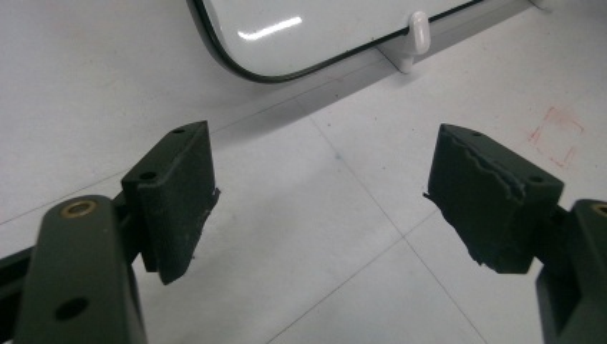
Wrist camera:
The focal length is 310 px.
Query: How far away does point (139,128) sit from the point where this was shot?
Result: Roughly 5.8 inches
Query: Is point (226,174) nearer the camera than point (192,55), or is it the reverse?
Result: Point (226,174)
Query: Is point (301,306) farther from the camera than point (185,191), or is it the other way around?
Result: Point (301,306)
Query: Estimate the distance that separates point (506,218) and point (139,128).
Result: Roughly 5.9 inches
